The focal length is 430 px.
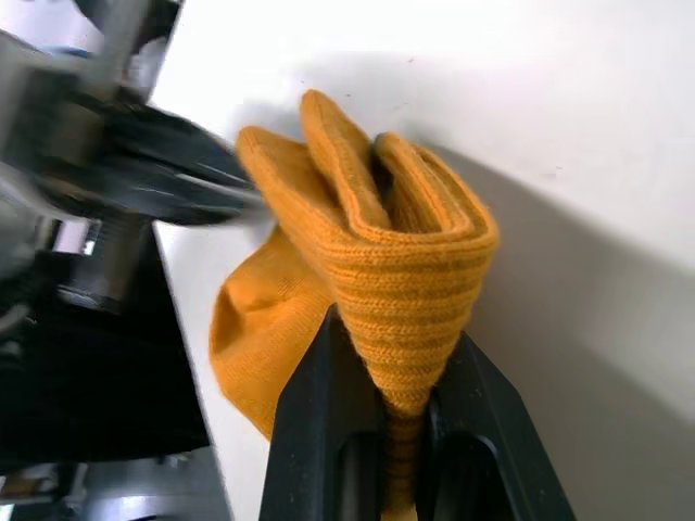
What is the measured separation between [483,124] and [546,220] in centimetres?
3.6

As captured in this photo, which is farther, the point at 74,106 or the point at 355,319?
the point at 74,106

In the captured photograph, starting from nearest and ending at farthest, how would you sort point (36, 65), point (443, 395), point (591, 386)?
1. point (443, 395)
2. point (591, 386)
3. point (36, 65)

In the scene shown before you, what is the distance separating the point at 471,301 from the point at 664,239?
0.044 metres

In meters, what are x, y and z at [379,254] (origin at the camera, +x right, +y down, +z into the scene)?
(0.004, -0.001, 0.057)

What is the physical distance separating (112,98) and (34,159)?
0.034m

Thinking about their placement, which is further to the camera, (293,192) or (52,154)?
(52,154)

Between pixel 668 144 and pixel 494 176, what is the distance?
0.037 m

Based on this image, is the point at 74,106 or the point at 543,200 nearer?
the point at 543,200

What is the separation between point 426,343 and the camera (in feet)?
0.198

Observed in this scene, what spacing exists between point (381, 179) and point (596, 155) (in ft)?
0.153

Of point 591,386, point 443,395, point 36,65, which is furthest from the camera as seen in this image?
point 36,65

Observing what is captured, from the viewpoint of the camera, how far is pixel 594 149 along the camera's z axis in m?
0.092

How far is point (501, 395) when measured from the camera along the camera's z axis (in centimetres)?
6.4

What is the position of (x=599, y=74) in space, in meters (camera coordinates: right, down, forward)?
(0.057, -0.042, 0.094)

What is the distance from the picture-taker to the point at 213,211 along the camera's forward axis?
0.430 feet

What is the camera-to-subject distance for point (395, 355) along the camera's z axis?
0.061 metres

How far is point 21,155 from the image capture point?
13.8 centimetres

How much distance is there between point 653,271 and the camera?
0.256 feet

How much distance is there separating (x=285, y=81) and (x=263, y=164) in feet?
0.525

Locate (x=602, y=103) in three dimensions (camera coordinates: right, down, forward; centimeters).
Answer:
(5.6, -3.4, 9.3)

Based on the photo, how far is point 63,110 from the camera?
0.142 m

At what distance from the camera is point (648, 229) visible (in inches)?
3.16
